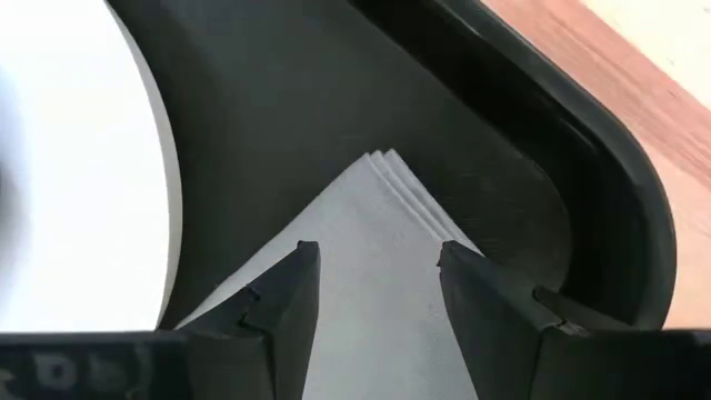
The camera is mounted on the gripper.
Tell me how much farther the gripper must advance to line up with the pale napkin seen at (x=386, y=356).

1.5 centimeters.

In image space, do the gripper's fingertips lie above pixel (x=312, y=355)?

Yes.

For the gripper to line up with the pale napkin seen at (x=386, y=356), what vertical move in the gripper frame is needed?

Shift 5.2 centimeters down to line up.

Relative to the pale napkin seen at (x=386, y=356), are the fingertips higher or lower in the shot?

The fingertips are higher in the shot.

